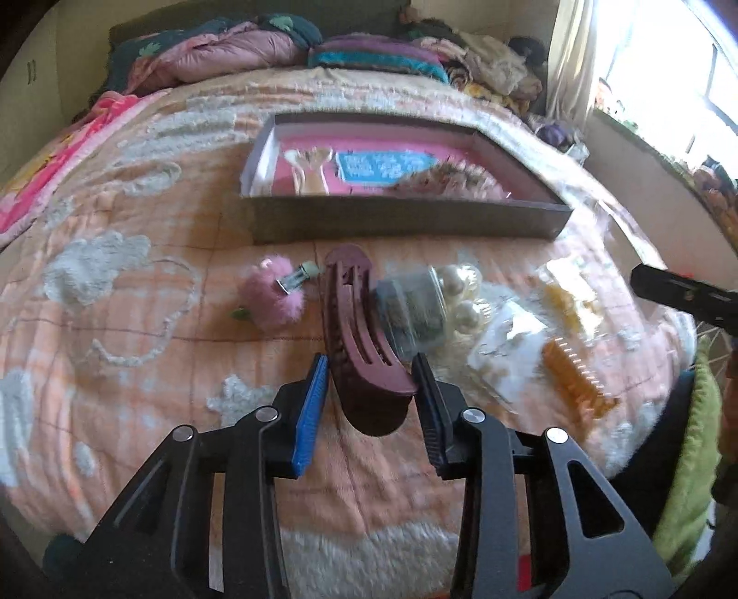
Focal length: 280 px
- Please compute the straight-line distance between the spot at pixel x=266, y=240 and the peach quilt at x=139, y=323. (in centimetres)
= 10.7
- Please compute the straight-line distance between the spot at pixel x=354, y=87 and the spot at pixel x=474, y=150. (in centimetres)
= 41.4
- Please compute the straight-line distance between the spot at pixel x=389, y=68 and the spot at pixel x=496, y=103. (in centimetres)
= 87.3
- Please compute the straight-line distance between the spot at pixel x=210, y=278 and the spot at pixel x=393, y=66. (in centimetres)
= 119.5
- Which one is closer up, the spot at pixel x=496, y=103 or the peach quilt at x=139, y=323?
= peach quilt at x=139, y=323
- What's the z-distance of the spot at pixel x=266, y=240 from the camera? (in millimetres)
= 190
